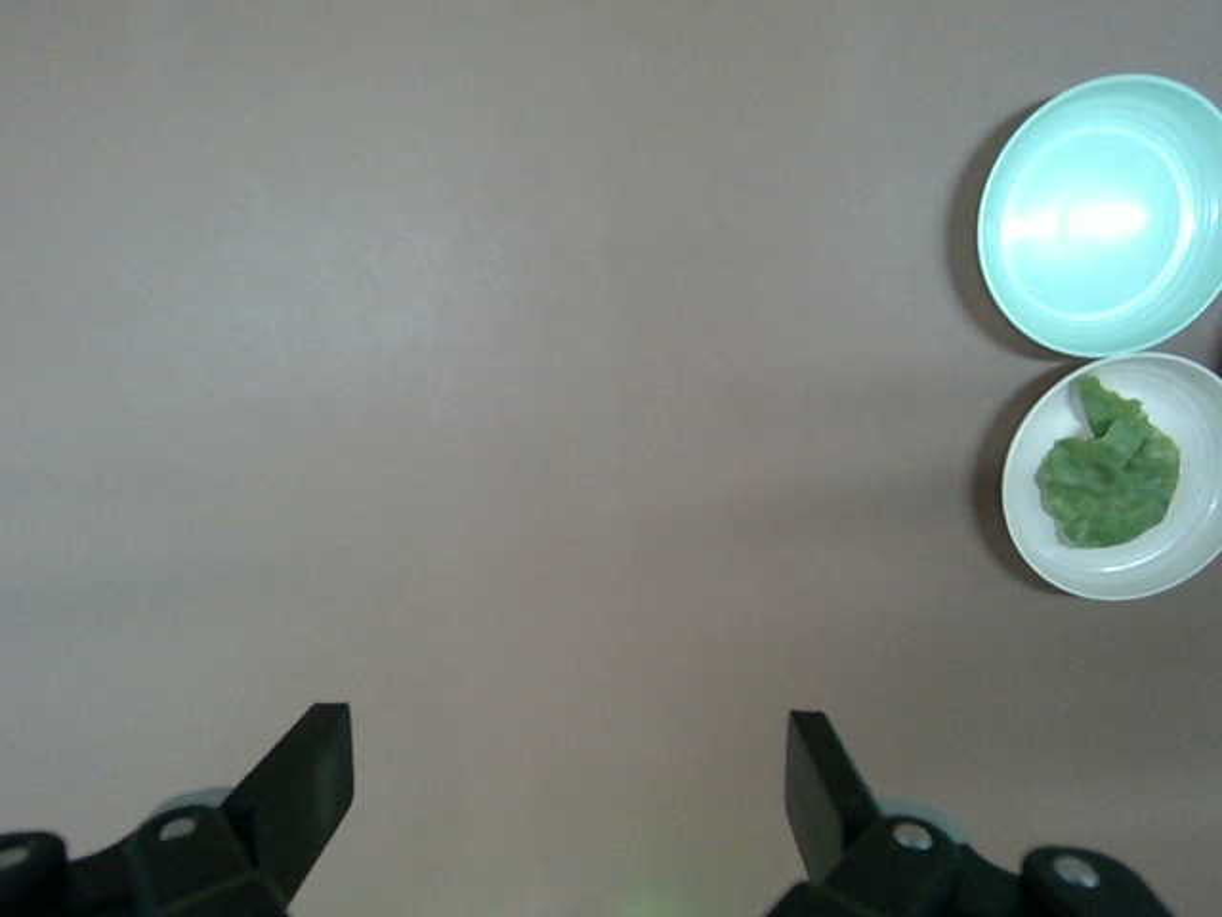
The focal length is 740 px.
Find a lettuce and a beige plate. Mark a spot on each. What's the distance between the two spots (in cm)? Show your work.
Lettuce: pixel (1108, 476), depth ≈ 58.5 cm
Beige plate: pixel (1032, 535), depth ≈ 60.1 cm
Difference across the image ≈ 7.1 cm
Depth difference = 60.1 - 58.5 = 1.6 cm
Distance = √(difference across the image² + depth difference²) = √(7.1² + 1.6²) = 7.3 cm
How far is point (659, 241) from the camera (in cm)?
56.8
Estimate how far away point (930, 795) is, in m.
0.654
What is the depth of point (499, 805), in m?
0.659
